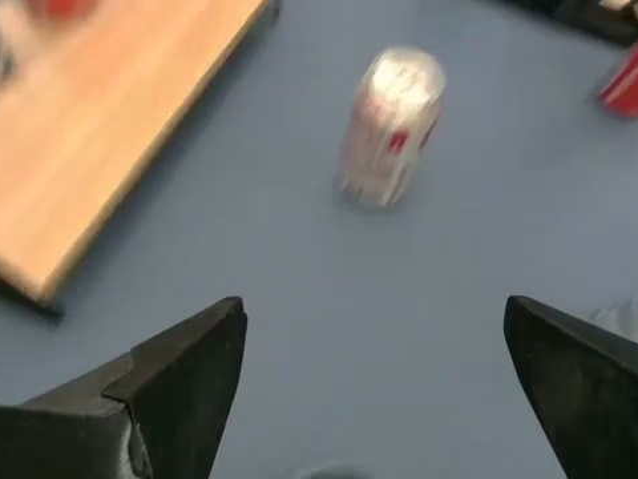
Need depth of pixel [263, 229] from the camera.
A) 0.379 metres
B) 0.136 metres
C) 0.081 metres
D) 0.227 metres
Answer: A
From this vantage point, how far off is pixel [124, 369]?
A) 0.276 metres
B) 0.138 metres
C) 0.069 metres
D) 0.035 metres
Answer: C
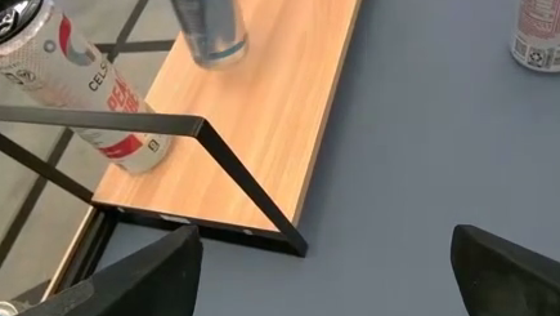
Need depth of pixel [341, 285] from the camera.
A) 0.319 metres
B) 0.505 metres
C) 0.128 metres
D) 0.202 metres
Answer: A
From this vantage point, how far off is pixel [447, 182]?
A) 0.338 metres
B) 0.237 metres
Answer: A
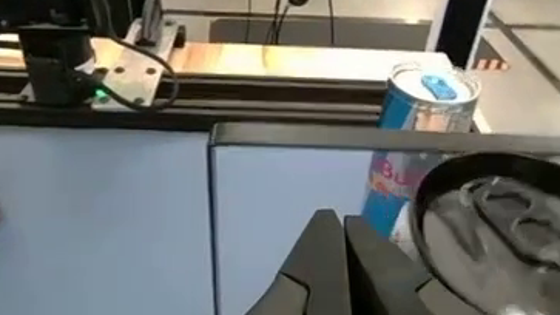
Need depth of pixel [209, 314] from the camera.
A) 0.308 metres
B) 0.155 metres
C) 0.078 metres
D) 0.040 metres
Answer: A
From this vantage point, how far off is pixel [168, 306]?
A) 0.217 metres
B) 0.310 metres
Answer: B
